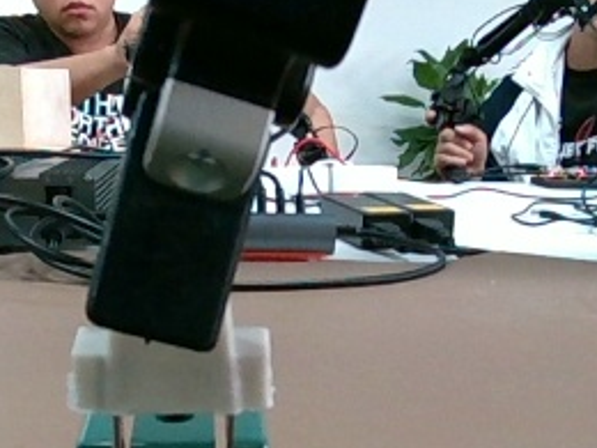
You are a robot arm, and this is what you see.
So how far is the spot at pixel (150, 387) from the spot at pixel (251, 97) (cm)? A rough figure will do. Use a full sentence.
The straight-line distance between the spot at pixel (150, 387) and the spot at pixel (251, 97) is 6 cm.
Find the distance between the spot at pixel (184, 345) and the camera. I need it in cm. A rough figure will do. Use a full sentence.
The range from the camera to the spot at pixel (184, 345) is 15 cm.
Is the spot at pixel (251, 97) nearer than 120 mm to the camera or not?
no
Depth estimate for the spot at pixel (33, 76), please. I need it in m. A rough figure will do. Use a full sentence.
The camera sees the spot at pixel (33, 76) at a depth of 1.10 m.
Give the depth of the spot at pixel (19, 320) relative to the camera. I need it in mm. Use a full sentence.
The distance between the lens and the spot at pixel (19, 320) is 461 mm.
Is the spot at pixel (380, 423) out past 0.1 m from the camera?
yes
